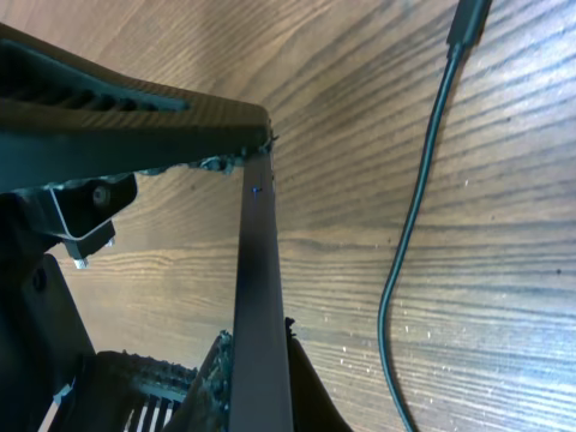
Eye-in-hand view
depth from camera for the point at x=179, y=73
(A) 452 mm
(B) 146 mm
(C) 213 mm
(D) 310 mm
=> (D)
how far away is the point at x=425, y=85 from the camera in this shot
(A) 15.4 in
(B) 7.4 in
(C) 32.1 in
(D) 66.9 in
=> (B)
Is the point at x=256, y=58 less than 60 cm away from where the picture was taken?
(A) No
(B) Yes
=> (B)
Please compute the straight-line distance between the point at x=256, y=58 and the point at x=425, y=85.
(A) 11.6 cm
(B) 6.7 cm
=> (A)
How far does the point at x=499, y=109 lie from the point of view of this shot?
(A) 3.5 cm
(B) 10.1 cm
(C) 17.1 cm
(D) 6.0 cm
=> (C)
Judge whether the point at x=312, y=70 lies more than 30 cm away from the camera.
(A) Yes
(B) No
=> (B)
